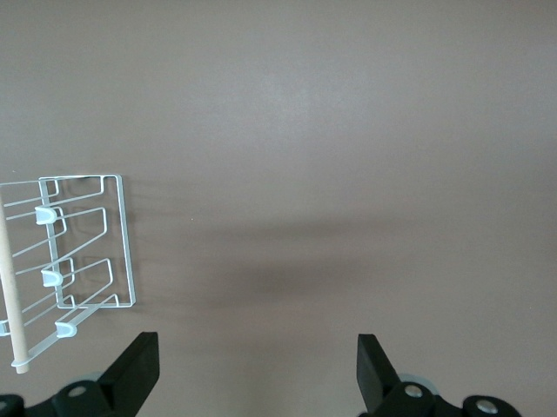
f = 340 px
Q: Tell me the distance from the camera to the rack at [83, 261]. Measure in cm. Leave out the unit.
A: 57.4
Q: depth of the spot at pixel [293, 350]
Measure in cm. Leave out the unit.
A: 59.1
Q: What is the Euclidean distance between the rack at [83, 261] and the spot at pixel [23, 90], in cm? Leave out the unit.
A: 28.9
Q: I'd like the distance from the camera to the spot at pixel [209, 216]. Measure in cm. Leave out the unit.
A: 55.3
